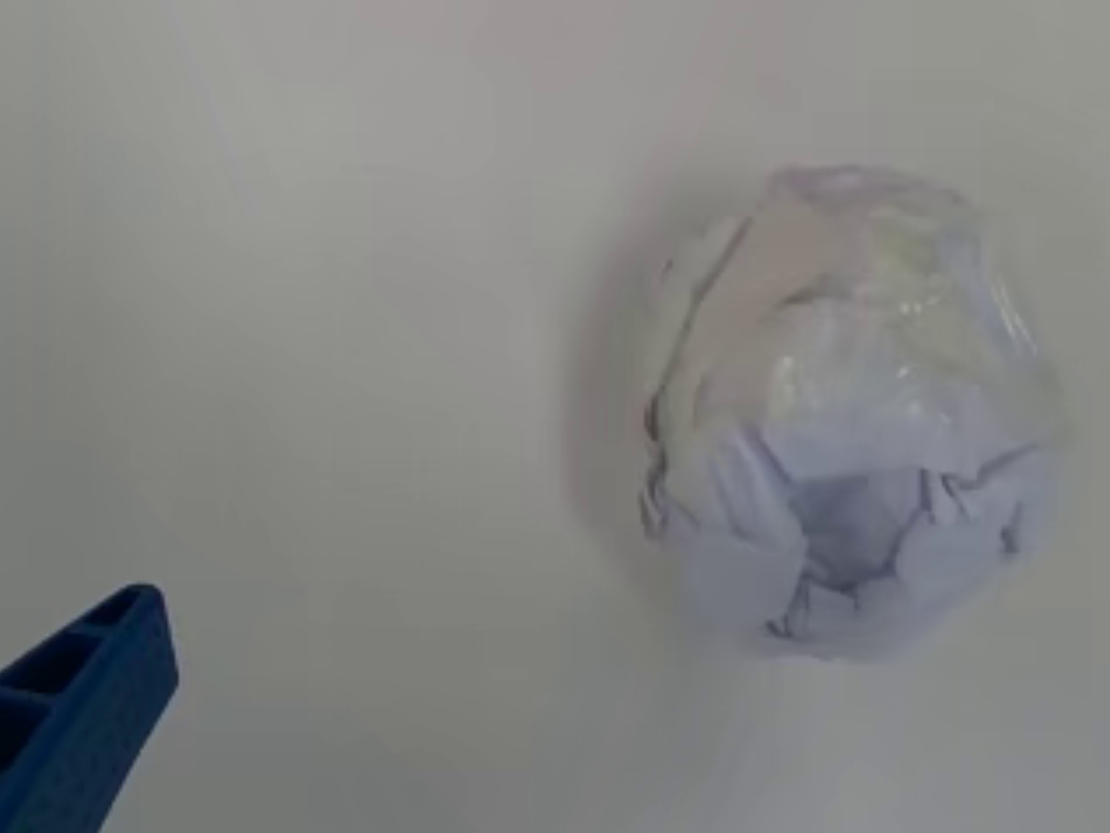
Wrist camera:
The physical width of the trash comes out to 6.6 centimeters.
